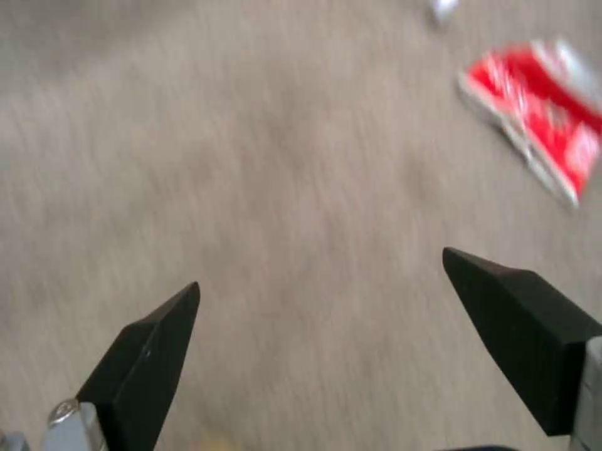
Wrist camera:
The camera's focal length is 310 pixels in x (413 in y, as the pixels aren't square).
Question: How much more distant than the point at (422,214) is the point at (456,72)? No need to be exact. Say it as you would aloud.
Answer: eighty-six millimetres

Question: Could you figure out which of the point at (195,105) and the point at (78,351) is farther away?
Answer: the point at (195,105)

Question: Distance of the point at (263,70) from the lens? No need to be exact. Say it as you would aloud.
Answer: three hundred twenty millimetres

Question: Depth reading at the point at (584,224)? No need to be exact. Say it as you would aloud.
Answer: three hundred thirty millimetres

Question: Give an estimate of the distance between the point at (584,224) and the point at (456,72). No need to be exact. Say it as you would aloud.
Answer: one hundred eighty-seven millimetres

